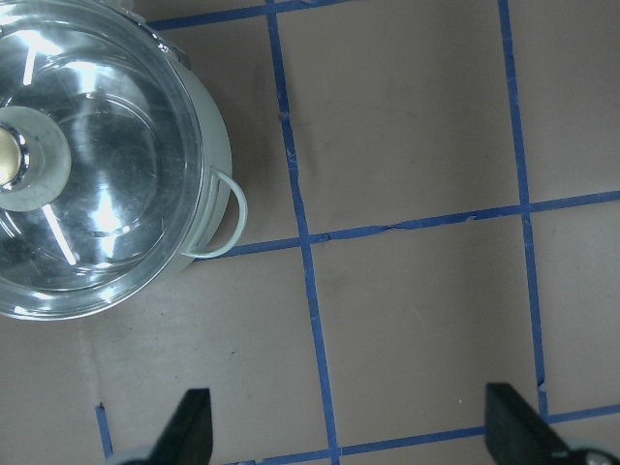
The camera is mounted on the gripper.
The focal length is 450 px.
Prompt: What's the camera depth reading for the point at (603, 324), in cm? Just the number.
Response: 48.9

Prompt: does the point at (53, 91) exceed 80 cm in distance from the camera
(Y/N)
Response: N

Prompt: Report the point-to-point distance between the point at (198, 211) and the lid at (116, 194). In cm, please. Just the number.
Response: 12.7

